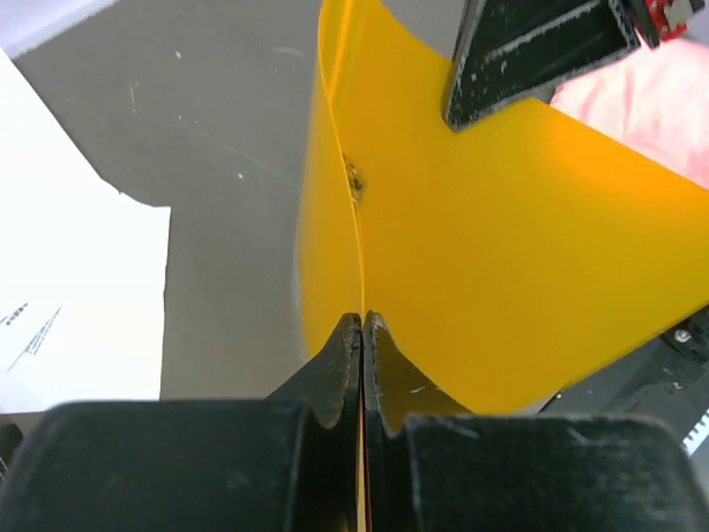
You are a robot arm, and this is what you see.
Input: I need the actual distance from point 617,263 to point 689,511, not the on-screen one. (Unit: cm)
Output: 23.6 cm.
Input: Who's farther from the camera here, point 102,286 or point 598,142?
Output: Point 102,286.
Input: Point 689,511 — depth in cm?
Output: 2.9 cm.
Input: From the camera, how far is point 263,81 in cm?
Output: 54.9 cm.
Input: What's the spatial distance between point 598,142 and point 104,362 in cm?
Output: 46.3 cm.
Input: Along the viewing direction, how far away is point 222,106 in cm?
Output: 53.6 cm.
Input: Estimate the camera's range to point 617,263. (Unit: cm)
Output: 23.3 cm.
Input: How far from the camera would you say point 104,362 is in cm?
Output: 44.9 cm.
